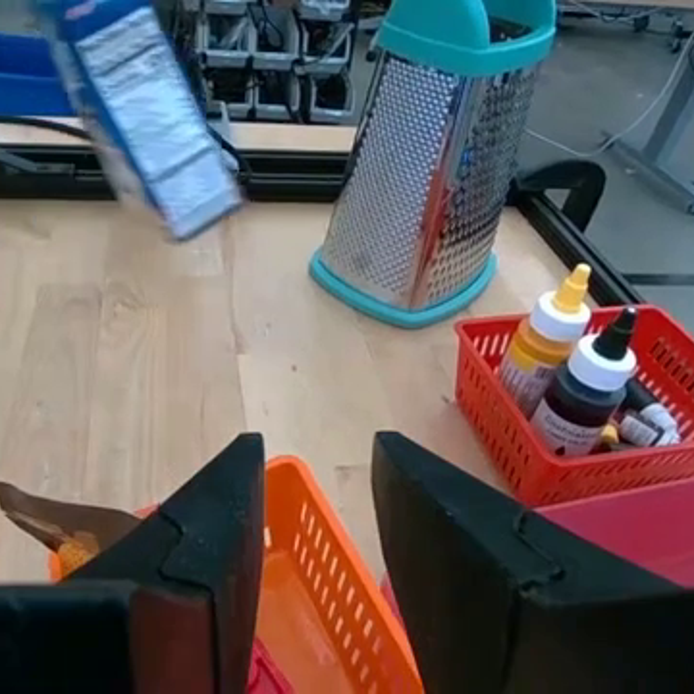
With pixel columns counted from the left edge, is the brown packet @ (70, 527)'s column minus the centre column positive or negative? Answer in JSON.
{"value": "negative"}

In the camera's view, which way, left or right, should the yellow cap @ (571, 292) be pushed to move it away from the gripper? Answer in JSON.
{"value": "right"}

In standard image coordinates, is the x value of the yellow cap @ (571, 292) greater than half the image width? Answer in JSON.
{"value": "yes"}

After a vertical flip (top swapped with bottom), which half of the image would the brown packet @ (70, 527) be in, left or right? Answer in JSON.
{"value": "left"}

If the image were displayed upside down on a monitor, which of the yellow cap @ (571, 292) or the brown packet @ (70, 527) would a viewer see further down the screen? Answer in JSON.
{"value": "the yellow cap"}

Would `dist(the yellow cap @ (571, 292)) > dist(the brown packet @ (70, 527))` evaluate to true, with dist measured from the camera? Answer in JSON.
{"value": "yes"}

